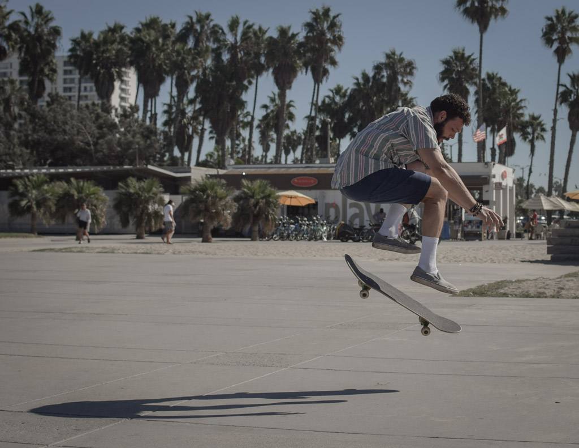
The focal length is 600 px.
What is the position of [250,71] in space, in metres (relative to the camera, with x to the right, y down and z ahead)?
(-3.54, -13.91, 55.09)

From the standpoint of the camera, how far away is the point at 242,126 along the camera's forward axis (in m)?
75.4

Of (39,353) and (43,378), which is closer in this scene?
(43,378)

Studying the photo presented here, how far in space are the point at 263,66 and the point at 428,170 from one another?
5207cm

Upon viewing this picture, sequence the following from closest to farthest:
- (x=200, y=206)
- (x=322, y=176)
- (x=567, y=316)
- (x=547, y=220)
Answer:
1. (x=567, y=316)
2. (x=200, y=206)
3. (x=322, y=176)
4. (x=547, y=220)

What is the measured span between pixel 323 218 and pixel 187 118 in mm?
33648

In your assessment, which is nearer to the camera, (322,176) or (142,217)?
(142,217)

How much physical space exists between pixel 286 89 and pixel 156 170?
19.5m

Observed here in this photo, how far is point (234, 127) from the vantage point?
5591cm

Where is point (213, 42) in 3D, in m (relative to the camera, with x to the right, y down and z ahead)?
(-7.99, -19.06, 63.25)

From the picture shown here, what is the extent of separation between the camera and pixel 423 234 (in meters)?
4.67

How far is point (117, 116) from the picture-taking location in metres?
65.1

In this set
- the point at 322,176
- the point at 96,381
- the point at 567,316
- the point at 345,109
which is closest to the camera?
the point at 96,381

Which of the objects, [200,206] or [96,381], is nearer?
[96,381]

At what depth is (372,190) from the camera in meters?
4.34

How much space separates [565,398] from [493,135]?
201ft

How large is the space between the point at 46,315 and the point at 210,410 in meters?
4.35

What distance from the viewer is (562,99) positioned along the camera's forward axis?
54.9 m

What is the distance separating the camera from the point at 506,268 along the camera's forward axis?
1448cm

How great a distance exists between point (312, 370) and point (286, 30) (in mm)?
49112

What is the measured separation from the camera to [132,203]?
27828 millimetres

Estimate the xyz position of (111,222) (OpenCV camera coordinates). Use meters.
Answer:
(-10.88, -0.10, 36.72)

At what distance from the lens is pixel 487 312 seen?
712 cm
